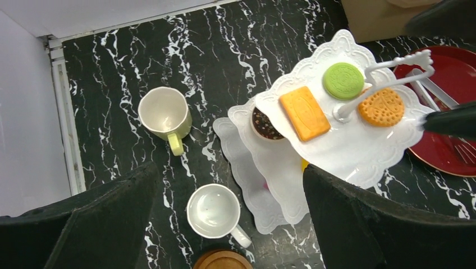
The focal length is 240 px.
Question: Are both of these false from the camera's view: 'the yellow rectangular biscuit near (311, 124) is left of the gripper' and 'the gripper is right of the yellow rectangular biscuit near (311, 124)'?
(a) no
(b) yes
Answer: b

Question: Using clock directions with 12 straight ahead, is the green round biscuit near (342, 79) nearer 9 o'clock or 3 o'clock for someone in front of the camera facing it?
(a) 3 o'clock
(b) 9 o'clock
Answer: b

